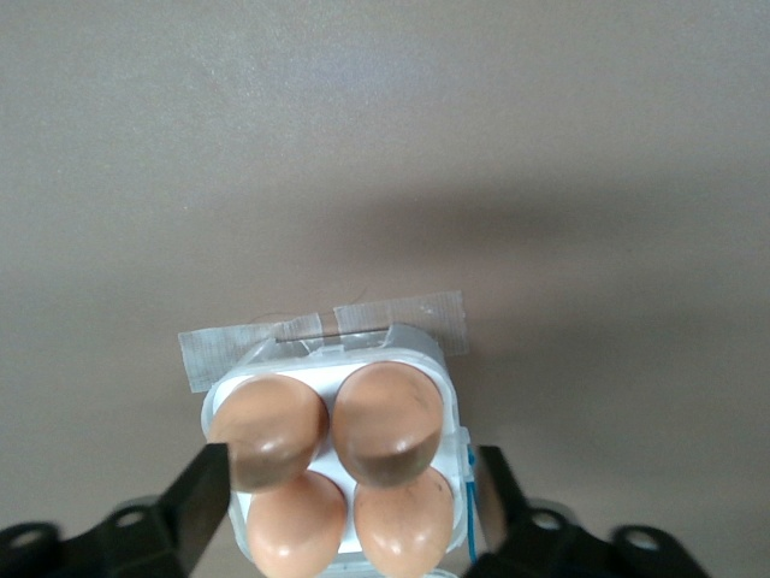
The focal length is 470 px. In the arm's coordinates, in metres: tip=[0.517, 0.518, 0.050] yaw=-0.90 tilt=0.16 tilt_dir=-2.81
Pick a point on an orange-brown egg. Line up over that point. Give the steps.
Orange-brown egg: at (383, 422)
Spot straight below the gripper: (357, 460)
Gap right in the image ≈ 0.010 m
Gap up in the image ≈ 0.019 m
Image right, in the arm's axes = (cos(yaw), sin(yaw)) = (cos(-0.90), sin(-0.90)) = (0.622, -0.783)
Image up, in the arm's axes = (-sin(yaw), cos(yaw)) = (0.783, 0.622)
Move = gap right × image right + gap up × image up = 0.010 × (0.622, -0.783) + 0.019 × (0.783, 0.622) = (0.021, 0.004) m
Goal = tip + move = (0.517, 0.518) + (0.021, 0.004) = (0.538, 0.522) m
Length of the move = √(0.021² + 0.004²) = 0.021 m
Lined up before moving (within 0.02 m)? 0.021 ≥ 0.02, so no
